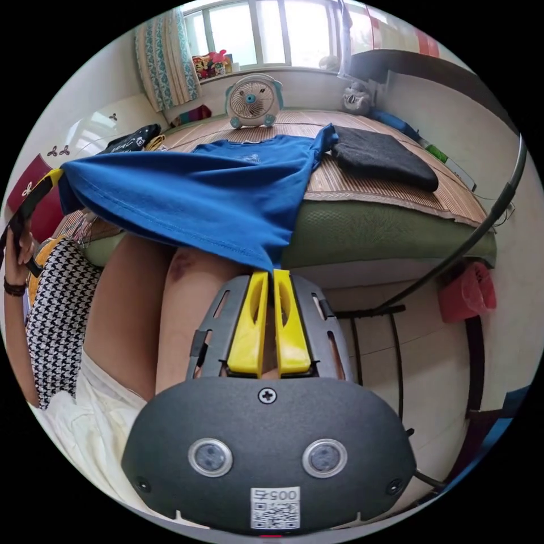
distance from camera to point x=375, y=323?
75 cm.
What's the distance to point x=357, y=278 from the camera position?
75 cm.
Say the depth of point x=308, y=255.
43 cm.
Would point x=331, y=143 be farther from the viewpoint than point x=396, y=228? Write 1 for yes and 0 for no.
1
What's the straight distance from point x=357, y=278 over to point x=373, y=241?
42 cm.
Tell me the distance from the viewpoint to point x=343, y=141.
43 cm.
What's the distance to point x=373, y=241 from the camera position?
37 cm.
